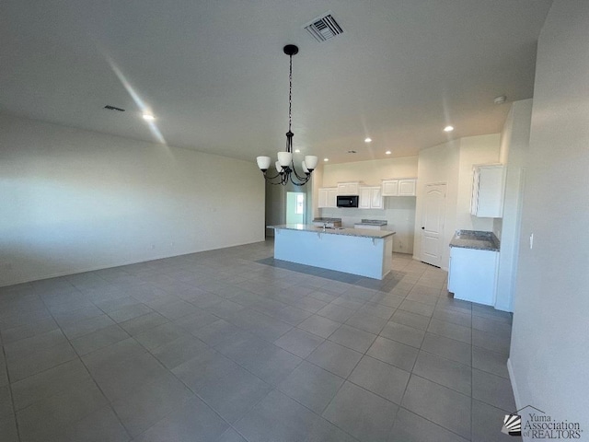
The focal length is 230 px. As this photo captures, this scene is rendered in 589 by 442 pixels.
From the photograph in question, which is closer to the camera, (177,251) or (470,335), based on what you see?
(470,335)

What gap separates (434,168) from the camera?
18.9 ft

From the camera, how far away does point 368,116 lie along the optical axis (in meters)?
3.84

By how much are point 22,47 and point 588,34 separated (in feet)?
13.5

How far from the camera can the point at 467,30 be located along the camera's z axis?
1.91m

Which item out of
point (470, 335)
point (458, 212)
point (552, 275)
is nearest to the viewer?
point (552, 275)

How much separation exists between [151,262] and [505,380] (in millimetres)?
6561

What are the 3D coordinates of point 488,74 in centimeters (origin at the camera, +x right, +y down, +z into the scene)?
(209, -158, 253)

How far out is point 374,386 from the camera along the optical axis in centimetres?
196

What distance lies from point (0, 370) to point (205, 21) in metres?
3.51

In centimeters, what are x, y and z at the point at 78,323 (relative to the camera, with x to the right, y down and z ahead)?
(-268, 128, 292)

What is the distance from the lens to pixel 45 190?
442cm

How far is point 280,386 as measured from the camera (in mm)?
1940

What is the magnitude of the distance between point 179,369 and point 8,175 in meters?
4.84

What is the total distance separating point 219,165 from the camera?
749cm

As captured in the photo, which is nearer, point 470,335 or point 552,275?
point 552,275

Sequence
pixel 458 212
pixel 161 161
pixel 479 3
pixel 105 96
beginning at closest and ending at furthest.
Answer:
pixel 479 3 → pixel 105 96 → pixel 458 212 → pixel 161 161

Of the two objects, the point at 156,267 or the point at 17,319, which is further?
the point at 156,267

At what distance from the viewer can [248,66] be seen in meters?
2.48

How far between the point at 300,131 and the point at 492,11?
328 cm

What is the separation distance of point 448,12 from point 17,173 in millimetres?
6509

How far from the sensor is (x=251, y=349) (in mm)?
2434

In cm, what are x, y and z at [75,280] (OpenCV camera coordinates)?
(-417, 113, 446)
